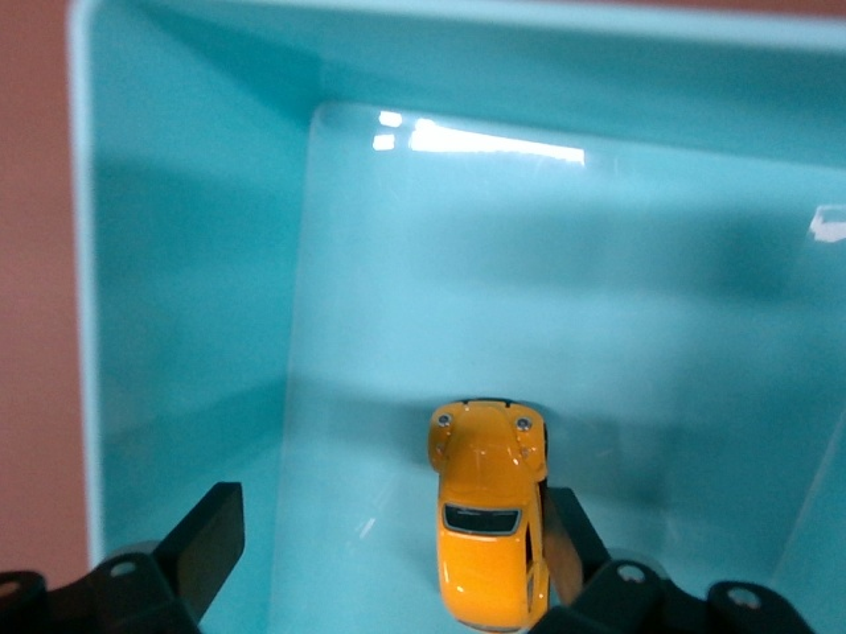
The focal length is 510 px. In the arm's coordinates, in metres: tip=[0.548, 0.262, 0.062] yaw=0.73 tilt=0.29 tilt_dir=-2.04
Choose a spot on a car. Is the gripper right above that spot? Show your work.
Car: pixel (485, 441)
Where the gripper would land: (432, 453)
Gap right in the picture ~ 0.022 m
Gap up in the picture ~ 0.008 m
Picture right, in the arm's axes = (cos(yaw), sin(yaw)) = (cos(0.73), sin(0.73)) = (0.745, 0.667)
Picture up, in the arm's axes = (-sin(yaw), cos(yaw)) = (-0.667, 0.745)
Move = gap right * picture right + gap up * picture up = 0.022 * (0.745, 0.667) + 0.008 * (-0.667, 0.745) = (0.011, 0.021) m
Target = tip + move = (0.548, 0.262) + (0.011, 0.021) = (0.559, 0.283) m
Length of the move = sqrt(0.011**2 + 0.021**2) = 0.024 m
Lined up (within 0.02 m)? 0.024 >= 0.02, so no
